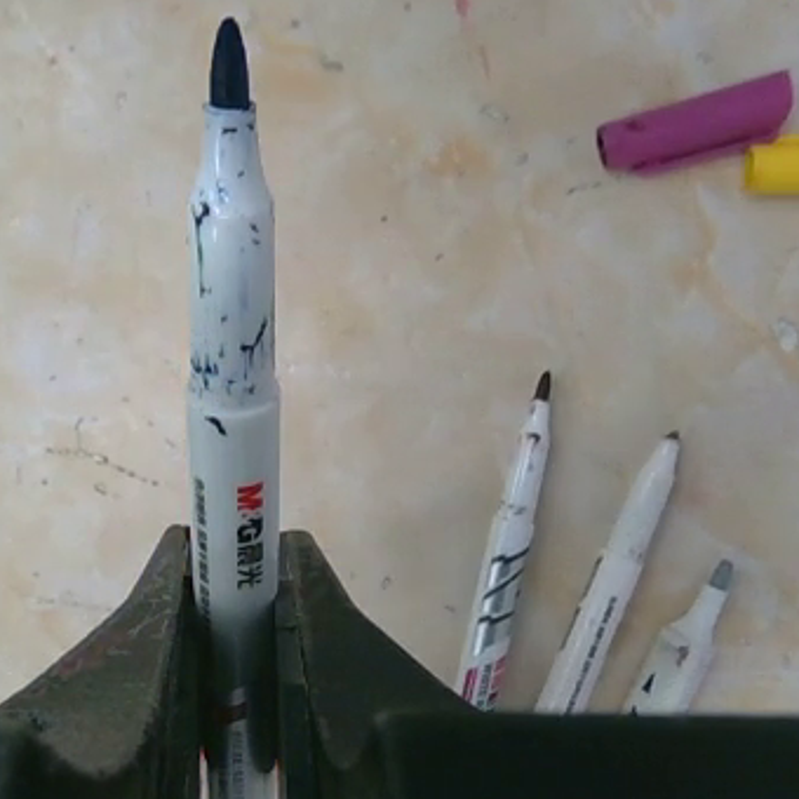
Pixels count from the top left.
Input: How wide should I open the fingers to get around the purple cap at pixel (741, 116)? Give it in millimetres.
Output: approx. 14 mm
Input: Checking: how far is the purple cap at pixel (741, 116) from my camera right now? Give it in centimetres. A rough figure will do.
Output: approx. 20 cm
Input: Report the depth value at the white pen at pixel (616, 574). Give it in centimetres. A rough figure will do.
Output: approx. 21 cm
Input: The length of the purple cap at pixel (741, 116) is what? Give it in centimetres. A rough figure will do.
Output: approx. 4 cm
